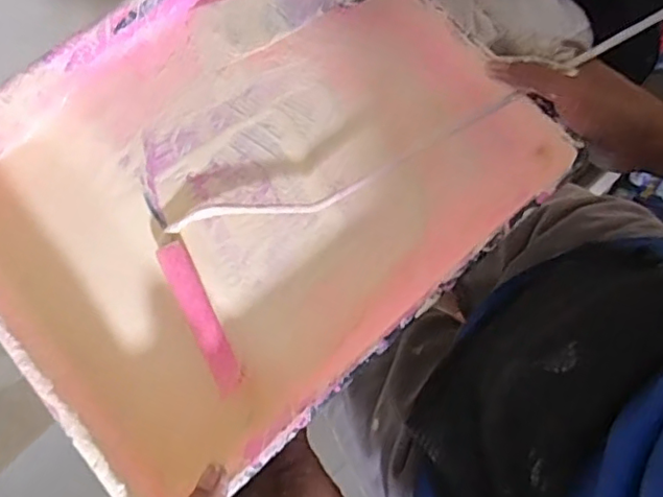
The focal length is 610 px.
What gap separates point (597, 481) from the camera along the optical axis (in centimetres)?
32.8

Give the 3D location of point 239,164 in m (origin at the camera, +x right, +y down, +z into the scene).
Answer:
(-0.065, -0.059, 0.422)

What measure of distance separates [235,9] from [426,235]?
211 mm

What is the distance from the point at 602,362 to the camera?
0.342 meters

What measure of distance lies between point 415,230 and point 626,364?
0.152 metres

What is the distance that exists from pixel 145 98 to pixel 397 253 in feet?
0.678

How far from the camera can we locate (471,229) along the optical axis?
0.438 metres

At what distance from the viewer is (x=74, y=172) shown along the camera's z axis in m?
0.411

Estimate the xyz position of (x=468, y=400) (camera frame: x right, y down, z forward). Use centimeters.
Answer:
(7.8, 8.8, 37.7)

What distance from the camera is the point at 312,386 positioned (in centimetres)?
42.4

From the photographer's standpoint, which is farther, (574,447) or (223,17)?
(223,17)

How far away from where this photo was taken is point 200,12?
0.428 meters

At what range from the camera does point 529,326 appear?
0.366 m

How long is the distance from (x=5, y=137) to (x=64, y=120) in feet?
0.136

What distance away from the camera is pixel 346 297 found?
1.395ft

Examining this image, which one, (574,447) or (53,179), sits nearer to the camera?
(574,447)

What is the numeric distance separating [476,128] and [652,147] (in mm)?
103

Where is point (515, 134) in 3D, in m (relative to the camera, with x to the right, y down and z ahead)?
(0.120, -0.076, 0.415)

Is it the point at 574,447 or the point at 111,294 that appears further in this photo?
the point at 111,294

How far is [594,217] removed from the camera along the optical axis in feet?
1.708
